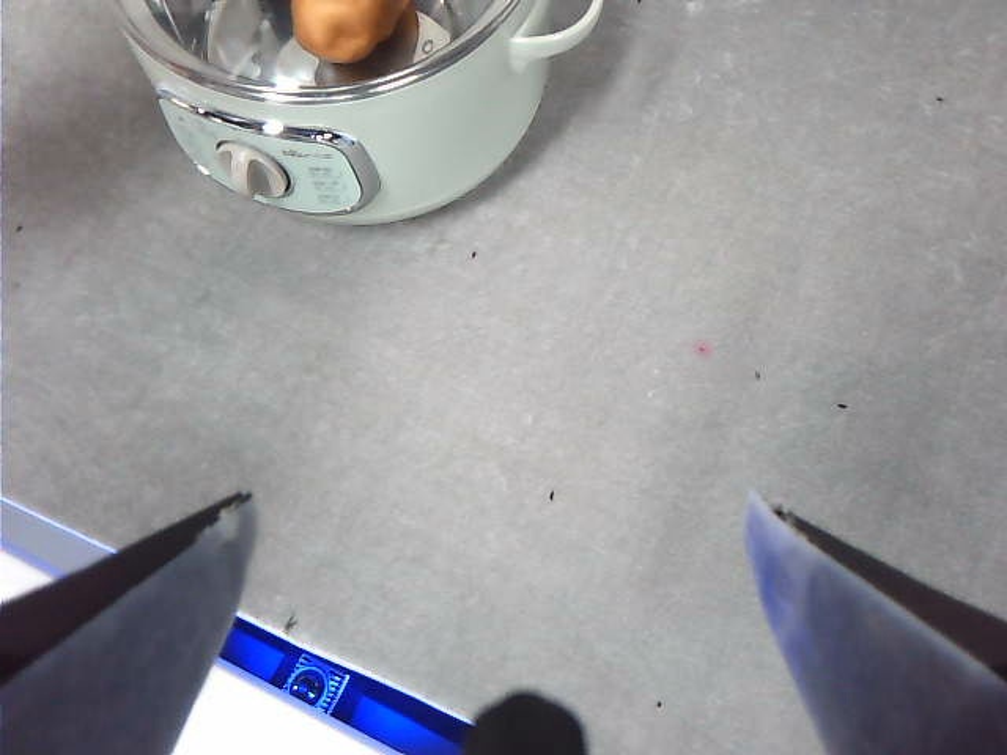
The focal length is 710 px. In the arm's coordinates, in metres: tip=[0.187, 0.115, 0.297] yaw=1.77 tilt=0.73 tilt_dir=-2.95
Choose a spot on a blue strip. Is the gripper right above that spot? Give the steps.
Blue strip: pixel (317, 685)
Where the gripper would land: (506, 599)
Gap right in the image ≈ -0.103 m
Gap up in the image ≈ -0.045 m
Image right, in the arm's axes = (cos(yaw), sin(yaw)) = (cos(1.77), sin(1.77)) = (-0.198, 0.980)
Image up, in the arm's axes = (-sin(yaw), cos(yaw)) = (-0.980, -0.198)
Move = gap right × image right + gap up × image up = -0.103 × (-0.198, 0.980) + (-0.045) × (-0.980, -0.198) = (0.064, -0.092) m
Goal = tip + move = (0.187, 0.115) + (0.064, -0.092) = (0.251, 0.023) m
Length of the move = √(0.064² + (-0.092)²) = 0.112 m
Lined up (within 0.02 m)? 0.112 ≥ 0.02, so no
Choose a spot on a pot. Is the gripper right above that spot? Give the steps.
Pot: pixel (427, 150)
Where the gripper would land: (506, 599)
Gap right in the image ≈ -0.048 m
Gap up in the image ≈ 0.234 m
Image right, in the arm's axes = (cos(yaw), sin(yaw)) = (cos(1.77), sin(1.77)) = (-0.198, 0.980)
Image up, in the arm's axes = (-sin(yaw), cos(yaw)) = (-0.980, -0.198)
Move = gap right × image right + gap up × image up = -0.048 × (-0.198, 0.980) + 0.234 × (-0.980, -0.198) = (-0.220, -0.093) m
Goal = tip + move = (0.187, 0.115) + (-0.220, -0.093) = (-0.033, 0.022) m
Length of the move = √((-0.220)² + (-0.093)²) = 0.239 m
Lined up (within 0.02 m)? 0.239 ≥ 0.02, so no
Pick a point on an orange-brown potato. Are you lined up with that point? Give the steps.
Orange-brown potato: pixel (350, 24)
Where the gripper would land: (506, 599)
Gap right in the image ≈ -0.091 m
Gap up in the image ≈ 0.297 m
Image right, in the arm's axes = (cos(yaw), sin(yaw)) = (cos(1.77), sin(1.77)) = (-0.198, 0.980)
Image up, in the arm's axes = (-sin(yaw), cos(yaw)) = (-0.980, -0.198)
Move = gap right × image right + gap up × image up = -0.091 × (-0.198, 0.980) + 0.297 × (-0.980, -0.198) = (-0.273, -0.148) m
Goal = tip + move = (0.187, 0.115) + (-0.273, -0.148) = (-0.086, -0.033) m
Length of the move = √((-0.273)² + (-0.148)²) = 0.311 m
Lined up (within 0.02 m)? 0.311 ≥ 0.02, so no
